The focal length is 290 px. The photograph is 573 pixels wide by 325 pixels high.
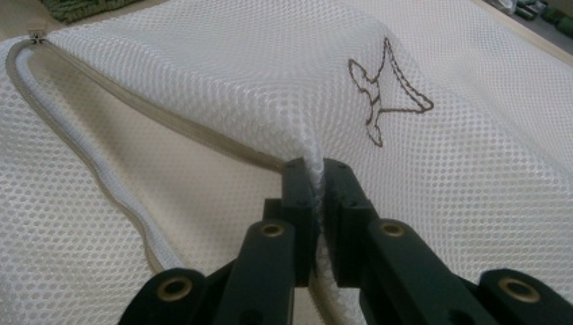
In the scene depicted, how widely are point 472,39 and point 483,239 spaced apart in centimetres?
22.2

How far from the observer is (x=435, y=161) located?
20.6 centimetres

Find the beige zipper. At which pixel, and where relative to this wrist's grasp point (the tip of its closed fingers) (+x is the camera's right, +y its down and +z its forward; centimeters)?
[91, 165], offset (-12.4, -0.4, 6.1)

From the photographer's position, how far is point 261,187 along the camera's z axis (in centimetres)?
18.3

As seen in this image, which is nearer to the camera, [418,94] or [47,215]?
[47,215]

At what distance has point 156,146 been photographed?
0.619 ft

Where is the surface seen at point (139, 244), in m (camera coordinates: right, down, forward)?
(-0.082, 0.046, 0.164)

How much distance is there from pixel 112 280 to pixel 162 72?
0.107 m

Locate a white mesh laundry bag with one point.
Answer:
(203, 87)

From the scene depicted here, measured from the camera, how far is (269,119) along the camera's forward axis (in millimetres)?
119

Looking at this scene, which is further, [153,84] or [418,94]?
[418,94]

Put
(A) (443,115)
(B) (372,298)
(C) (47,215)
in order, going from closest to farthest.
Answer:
(B) (372,298) → (C) (47,215) → (A) (443,115)

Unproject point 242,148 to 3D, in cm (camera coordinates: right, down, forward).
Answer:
(-2.1, -0.7, 14.6)

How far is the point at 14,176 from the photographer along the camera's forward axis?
0.148 meters

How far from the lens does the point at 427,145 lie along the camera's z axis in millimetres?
210

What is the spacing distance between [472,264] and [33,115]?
0.922ft

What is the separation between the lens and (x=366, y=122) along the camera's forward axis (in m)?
0.204

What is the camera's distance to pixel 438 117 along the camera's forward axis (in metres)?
0.215

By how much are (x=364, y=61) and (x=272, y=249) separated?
175mm
